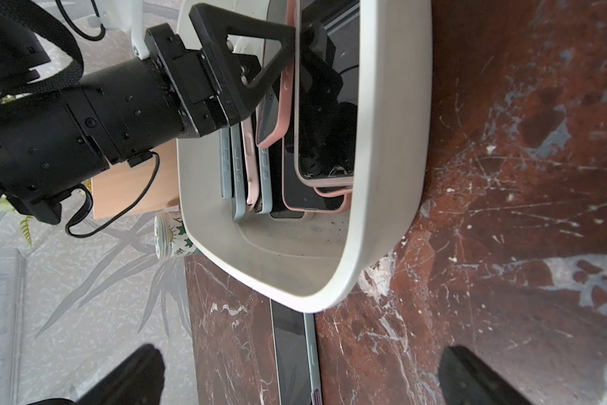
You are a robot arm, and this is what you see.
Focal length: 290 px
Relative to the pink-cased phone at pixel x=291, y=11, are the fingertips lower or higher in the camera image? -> The fingertips are lower in the camera image.
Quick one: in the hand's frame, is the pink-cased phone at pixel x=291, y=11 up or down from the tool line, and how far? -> You need 10.1 centimeters up.
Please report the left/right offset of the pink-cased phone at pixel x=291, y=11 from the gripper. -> That's 0.9 centimeters left.
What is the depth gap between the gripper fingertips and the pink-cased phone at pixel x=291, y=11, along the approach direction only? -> About 19.2 centimeters.
